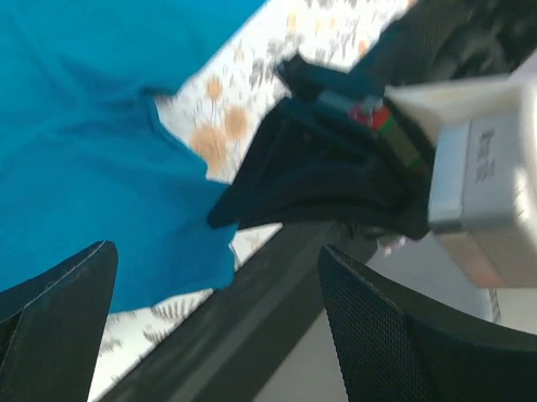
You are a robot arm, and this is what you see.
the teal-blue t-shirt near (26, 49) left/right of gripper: left
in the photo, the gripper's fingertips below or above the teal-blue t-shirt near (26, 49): below
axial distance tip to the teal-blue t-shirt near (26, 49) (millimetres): 161
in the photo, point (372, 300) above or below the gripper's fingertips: below
